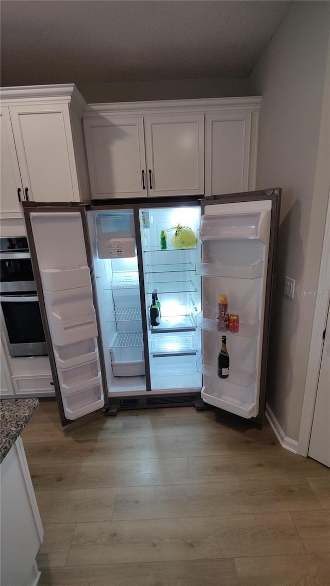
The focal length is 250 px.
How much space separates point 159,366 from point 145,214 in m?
1.48

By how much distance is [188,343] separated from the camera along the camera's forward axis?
254cm

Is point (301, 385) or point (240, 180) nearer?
point (301, 385)

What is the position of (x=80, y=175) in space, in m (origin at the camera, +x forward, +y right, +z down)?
(1.96, -0.66, -0.91)

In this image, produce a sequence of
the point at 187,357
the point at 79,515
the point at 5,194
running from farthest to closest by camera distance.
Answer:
the point at 187,357 > the point at 5,194 > the point at 79,515

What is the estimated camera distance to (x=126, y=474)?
5.53 feet

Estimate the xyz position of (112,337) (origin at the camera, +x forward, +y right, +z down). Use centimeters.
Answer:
(249, -52, 44)

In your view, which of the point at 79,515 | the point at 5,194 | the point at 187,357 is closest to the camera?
the point at 79,515

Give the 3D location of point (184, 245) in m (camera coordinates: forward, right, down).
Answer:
(2.04, 0.16, -0.39)

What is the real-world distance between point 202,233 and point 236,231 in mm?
249

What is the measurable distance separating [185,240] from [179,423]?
4.95 feet

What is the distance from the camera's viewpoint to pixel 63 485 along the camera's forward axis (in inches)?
64.1

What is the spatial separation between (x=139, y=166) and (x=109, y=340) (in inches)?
61.7

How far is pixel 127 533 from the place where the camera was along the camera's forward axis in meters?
1.36

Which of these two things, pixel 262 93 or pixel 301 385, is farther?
pixel 262 93

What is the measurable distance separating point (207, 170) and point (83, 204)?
1.08 m

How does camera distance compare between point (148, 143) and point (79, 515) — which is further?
point (148, 143)

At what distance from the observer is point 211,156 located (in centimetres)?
211

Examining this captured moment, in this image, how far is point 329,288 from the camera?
1431mm

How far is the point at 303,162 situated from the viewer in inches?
58.4

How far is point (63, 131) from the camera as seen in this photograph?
1.81 metres

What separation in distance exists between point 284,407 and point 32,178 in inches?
100

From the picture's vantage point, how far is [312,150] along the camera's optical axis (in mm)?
1400
